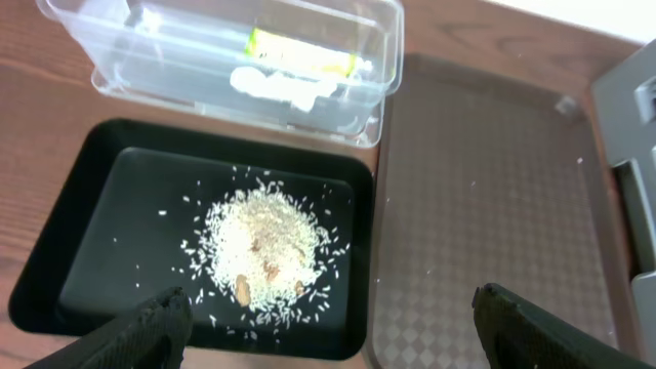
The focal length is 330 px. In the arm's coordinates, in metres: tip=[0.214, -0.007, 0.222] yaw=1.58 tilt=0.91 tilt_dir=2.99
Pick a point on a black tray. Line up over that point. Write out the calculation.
Black tray: at (113, 205)
Going straight down, the gripper lands at: (277, 329)
Gap right in the picture ≈ -0.163 m
Gap up in the picture ≈ 0.106 m
Picture right, in the arm's axes = (cos(yaw), sin(yaw)) = (cos(1.58), sin(1.58)) = (-0.009, 1.000)
Picture up, in the arm's axes = (-sin(yaw), cos(yaw)) = (-1.000, -0.009)
Move = gap right * picture right + gap up * picture up = -0.163 * (-0.009, 1.000) + 0.106 * (-1.000, -0.009) = (-0.105, -0.164) m
Goal = tip + move = (0.214, -0.007) + (-0.105, -0.164) = (0.109, -0.171) m
Length of the move = sqrt((-0.105)^2 + (-0.164)^2) = 0.195 m
Already lined up (within 0.02 m)? 0.195 >= 0.02, so no
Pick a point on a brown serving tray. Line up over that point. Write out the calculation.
Brown serving tray: at (482, 185)
Going straight down, the gripper lands at: (277, 329)
Gap right in the picture ≈ 0.235 m
Gap up in the picture ≈ 0.164 m
Picture right, in the arm's axes = (cos(yaw), sin(yaw)) = (cos(1.58), sin(1.58)) = (-0.009, 1.000)
Picture up, in the arm's axes = (-sin(yaw), cos(yaw)) = (-1.000, -0.009)
Move = gap right * picture right + gap up * picture up = 0.235 * (-0.009, 1.000) + 0.164 * (-1.000, -0.009) = (-0.166, 0.234) m
Goal = tip + move = (0.214, -0.007) + (-0.166, 0.234) = (0.048, 0.227) m
Length of the move = sqrt((-0.166)^2 + 0.234^2) = 0.287 m
Already lined up (within 0.02 m)? 0.287 >= 0.02, so no
